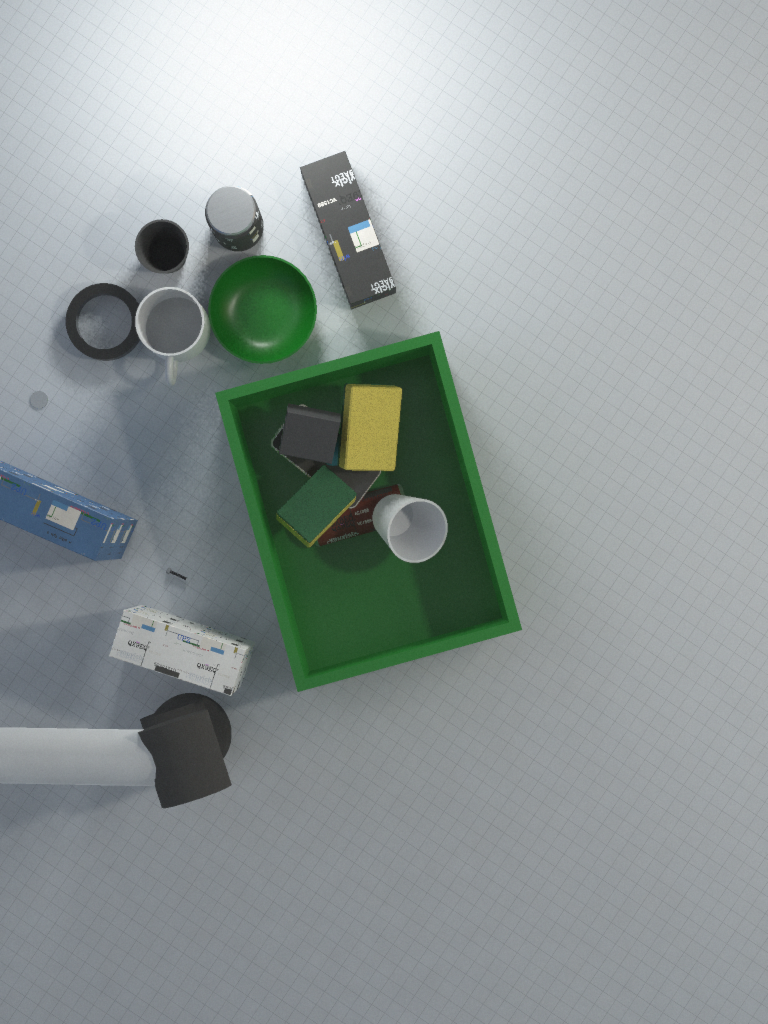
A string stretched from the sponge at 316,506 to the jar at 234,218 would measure 0.4 m.
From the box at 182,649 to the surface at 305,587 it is 0.3 m.
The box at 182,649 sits 2.8 m from the camera.
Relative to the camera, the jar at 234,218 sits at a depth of 2.8 m.
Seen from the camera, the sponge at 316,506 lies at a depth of 2.9 m.
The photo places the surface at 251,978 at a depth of 3.0 m.
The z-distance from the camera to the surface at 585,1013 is 3.0 m.
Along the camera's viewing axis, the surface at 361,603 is 3.0 m out.
